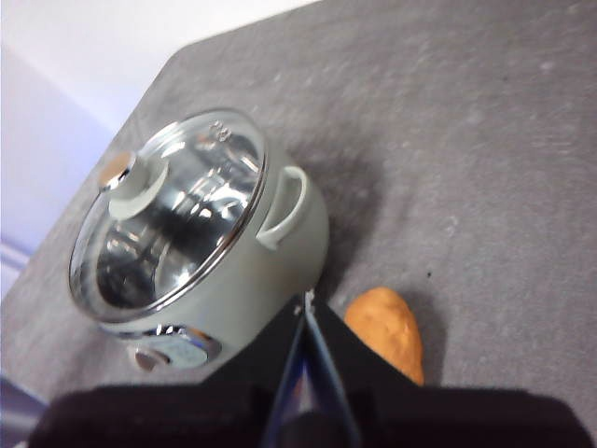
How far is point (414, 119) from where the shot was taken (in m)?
0.490

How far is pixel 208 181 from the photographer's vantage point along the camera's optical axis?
46.4 centimetres

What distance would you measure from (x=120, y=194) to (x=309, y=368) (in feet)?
0.983

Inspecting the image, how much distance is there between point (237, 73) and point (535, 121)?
55.9 centimetres

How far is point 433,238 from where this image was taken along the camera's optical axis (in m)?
0.394

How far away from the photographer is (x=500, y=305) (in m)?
0.333

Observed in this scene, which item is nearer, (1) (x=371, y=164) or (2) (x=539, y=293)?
(2) (x=539, y=293)

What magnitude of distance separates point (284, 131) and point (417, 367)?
15.70 inches

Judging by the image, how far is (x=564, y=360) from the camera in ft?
0.956

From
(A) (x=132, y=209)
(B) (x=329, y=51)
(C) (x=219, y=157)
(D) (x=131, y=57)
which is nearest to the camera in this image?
(A) (x=132, y=209)

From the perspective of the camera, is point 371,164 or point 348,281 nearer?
point 348,281

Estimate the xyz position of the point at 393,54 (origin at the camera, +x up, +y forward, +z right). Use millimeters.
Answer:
(230, 577, 119)

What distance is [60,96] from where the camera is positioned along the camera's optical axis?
131.5 centimetres

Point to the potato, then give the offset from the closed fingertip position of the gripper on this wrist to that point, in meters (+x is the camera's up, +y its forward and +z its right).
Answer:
(387, 329), offset (-0.055, 0.185, 0.062)

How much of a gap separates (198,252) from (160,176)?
135mm

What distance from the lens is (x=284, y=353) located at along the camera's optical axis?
0.091 m

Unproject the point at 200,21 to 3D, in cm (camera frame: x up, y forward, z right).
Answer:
(45.2, 94.6, -23.7)

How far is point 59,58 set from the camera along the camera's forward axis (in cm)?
119.7

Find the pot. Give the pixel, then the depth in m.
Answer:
(281,262), 0.360 m
